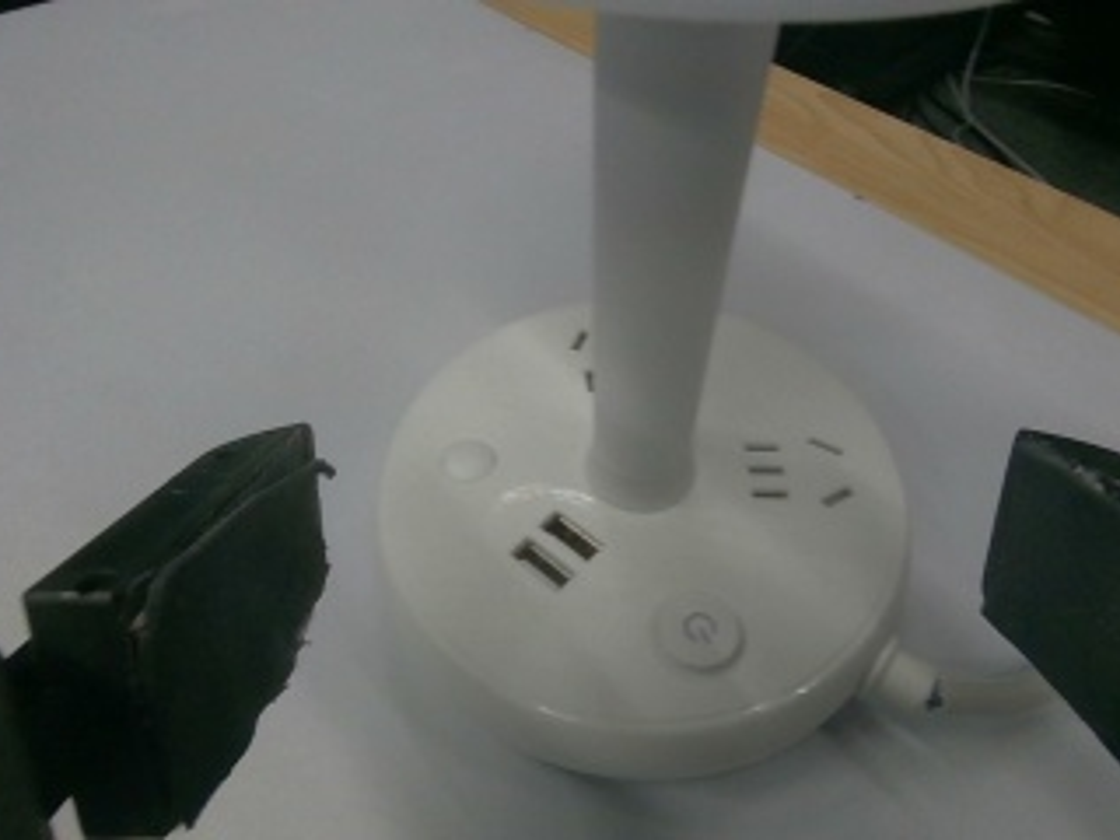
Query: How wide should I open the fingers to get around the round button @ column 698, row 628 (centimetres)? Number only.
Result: 1.6
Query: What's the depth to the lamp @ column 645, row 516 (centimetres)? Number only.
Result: 15.9
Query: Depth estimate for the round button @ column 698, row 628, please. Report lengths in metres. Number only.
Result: 0.143
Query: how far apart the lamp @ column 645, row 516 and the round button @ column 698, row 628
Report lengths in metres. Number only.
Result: 0.026
